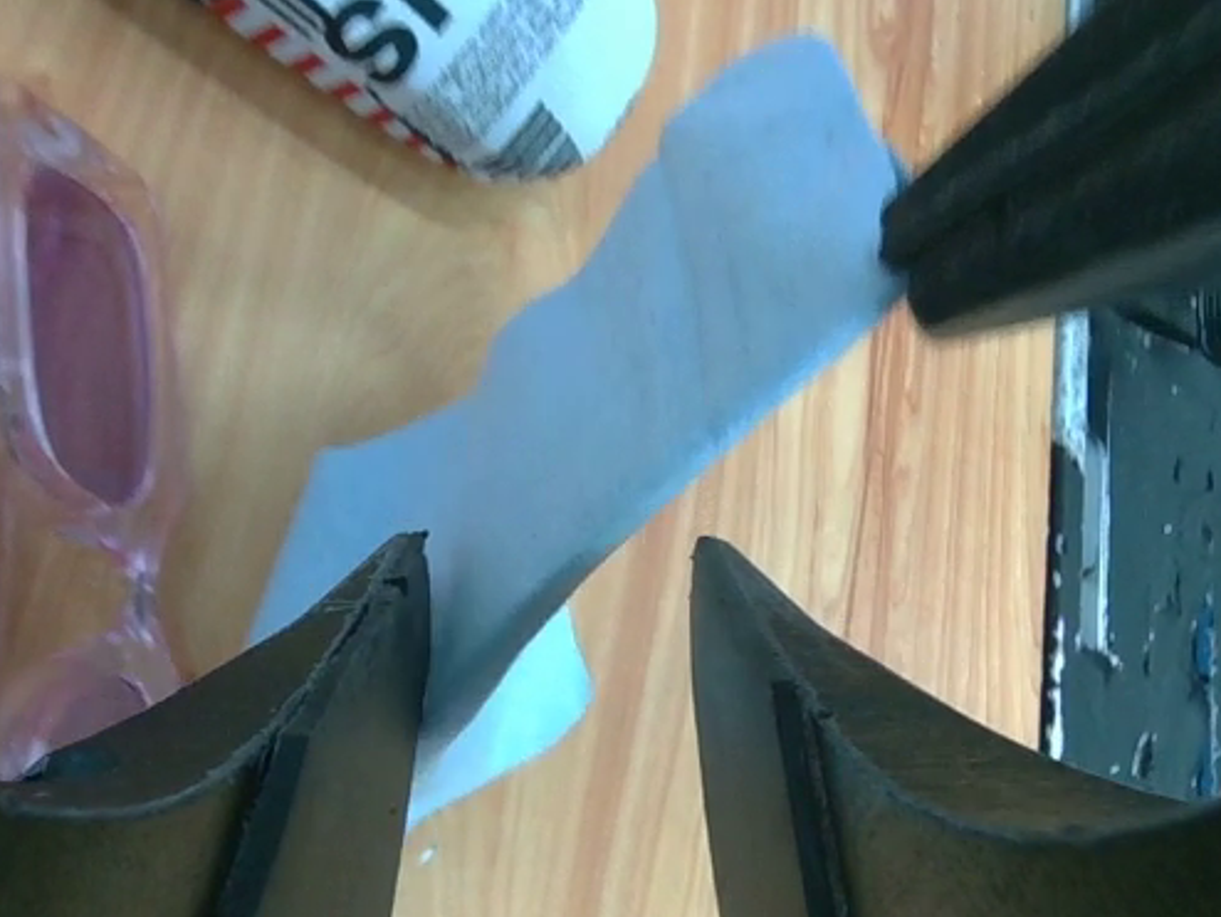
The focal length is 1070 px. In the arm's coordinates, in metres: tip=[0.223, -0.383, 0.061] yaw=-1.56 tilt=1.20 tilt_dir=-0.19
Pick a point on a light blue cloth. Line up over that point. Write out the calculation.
Light blue cloth: at (732, 287)
Where the gripper would land: (420, 597)
Gap right in the image ≈ -0.002 m
Gap up in the image ≈ 0.023 m
Image right, in the arm's axes = (cos(yaw), sin(yaw)) = (cos(-1.56), sin(-1.56)) = (0.011, -1.000)
Image up, in the arm's axes = (-sin(yaw), cos(yaw)) = (1.000, 0.011)
Move = gap right × image right + gap up × image up = -0.002 × (0.011, -1.000) + 0.023 × (1.000, 0.011) = (0.023, 0.002) m
Target = tip + move = (0.223, -0.383) + (0.023, 0.002) = (0.246, -0.381) m
Length of the move = √(0.023² + 0.002²) = 0.023 m
Lined up already (within 0.02 m)? 0.023 ≥ 0.02, so no
